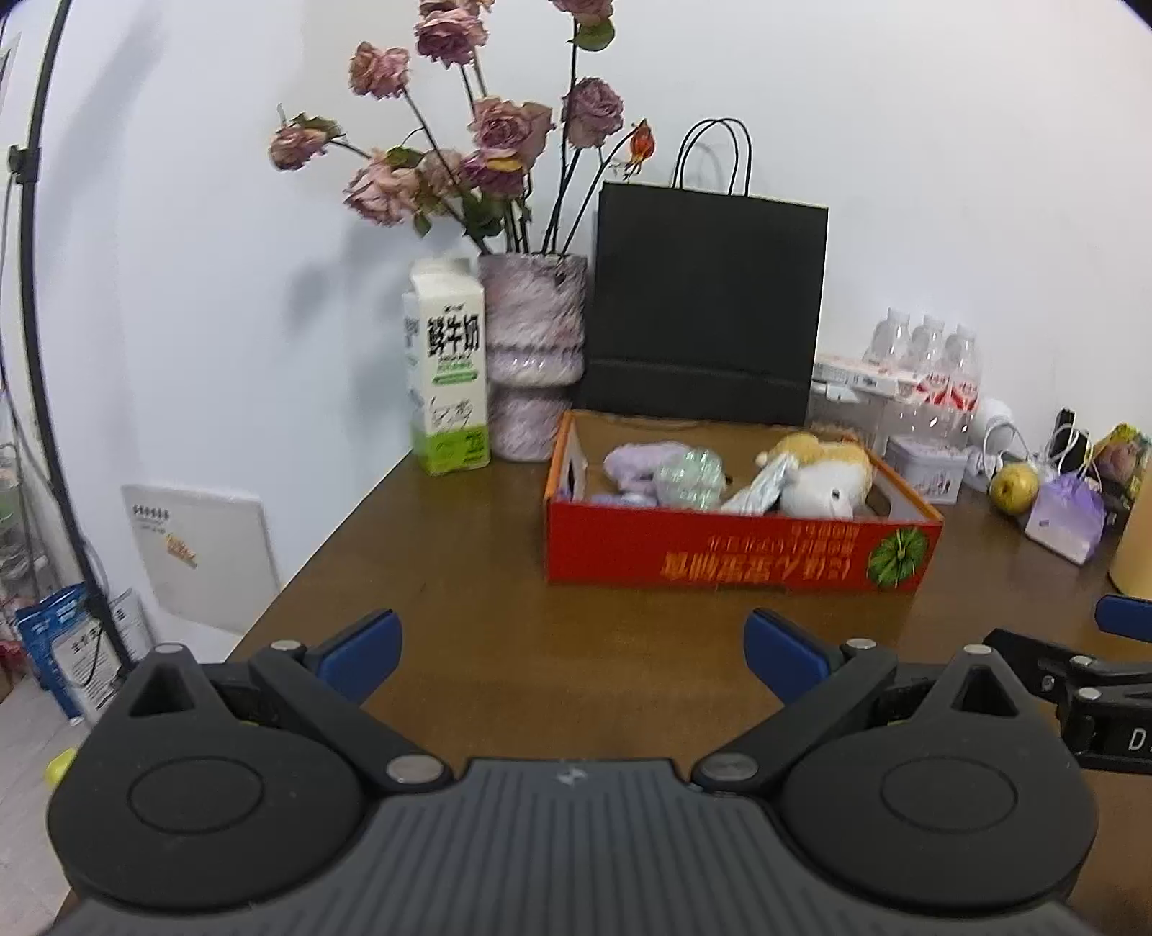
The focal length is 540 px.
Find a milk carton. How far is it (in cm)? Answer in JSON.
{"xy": [446, 300], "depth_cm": 52.7}
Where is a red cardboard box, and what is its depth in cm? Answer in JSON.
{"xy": [882, 551], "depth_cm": 38.0}
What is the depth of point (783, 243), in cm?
50.8
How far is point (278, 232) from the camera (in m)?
0.657
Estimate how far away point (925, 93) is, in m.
0.484
